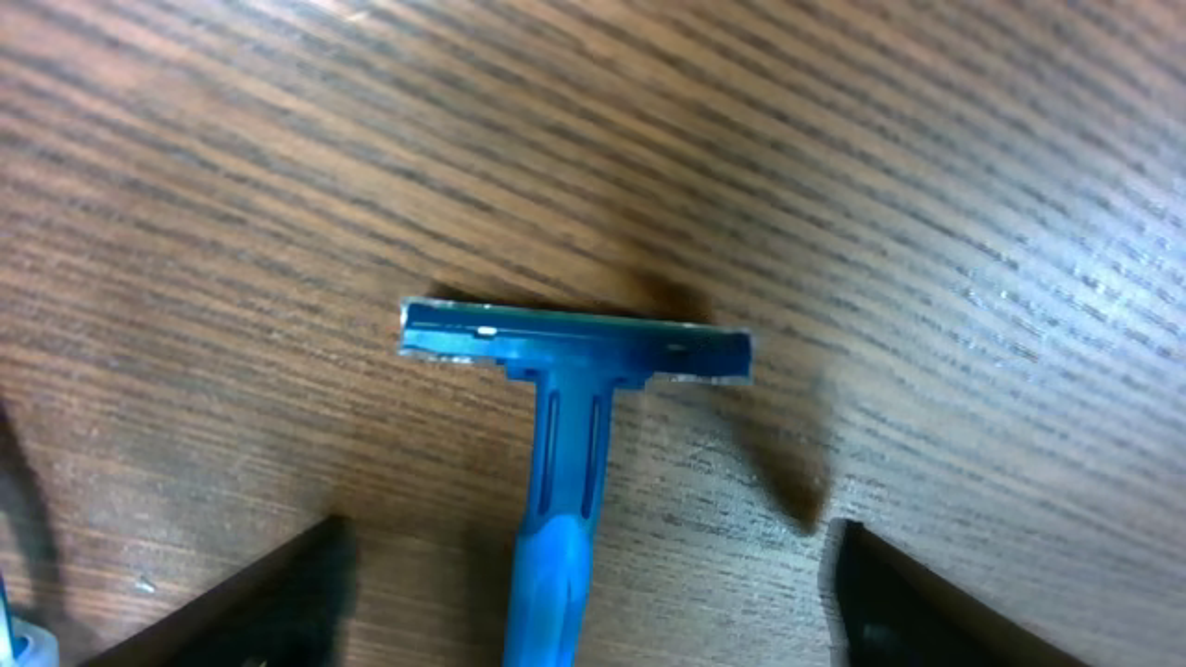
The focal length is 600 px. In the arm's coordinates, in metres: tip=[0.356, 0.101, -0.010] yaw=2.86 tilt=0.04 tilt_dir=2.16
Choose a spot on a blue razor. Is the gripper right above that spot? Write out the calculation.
Blue razor: at (562, 445)
Where the gripper would land: (587, 533)
Offset right in the image ≈ -0.003 m
Offset up in the image ≈ 0.028 m
Image right, in the arm's axes = (cos(yaw), sin(yaw)) = (cos(2.86), sin(2.86)) = (-0.961, 0.278)
Image up, in the arm's axes = (-sin(yaw), cos(yaw)) = (-0.278, -0.961)
Move = offset right × image right + offset up × image up = -0.003 × (-0.961, 0.278) + 0.028 × (-0.278, -0.961) = (-0.005, -0.028) m
New position = tip + move = (0.356, 0.101) + (-0.005, -0.028) = (0.351, 0.073) m
Distance to move = √((-0.005)² + (-0.028)²) = 0.028 m
Lined up (within 0.02 m)? 0.028 ≥ 0.02, so no
